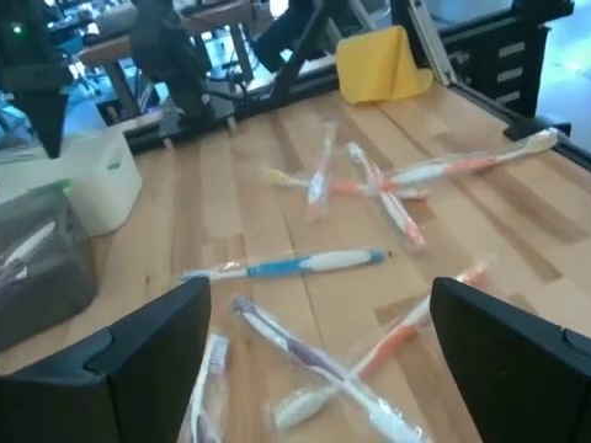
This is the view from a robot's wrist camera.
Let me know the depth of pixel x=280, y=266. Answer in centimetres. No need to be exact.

about 35 cm

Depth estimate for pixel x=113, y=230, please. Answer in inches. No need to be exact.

about 19 in

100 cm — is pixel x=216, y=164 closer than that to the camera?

yes

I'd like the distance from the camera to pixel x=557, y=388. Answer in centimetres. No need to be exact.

about 6 cm

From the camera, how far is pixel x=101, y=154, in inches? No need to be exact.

about 18 in

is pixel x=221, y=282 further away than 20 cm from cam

yes

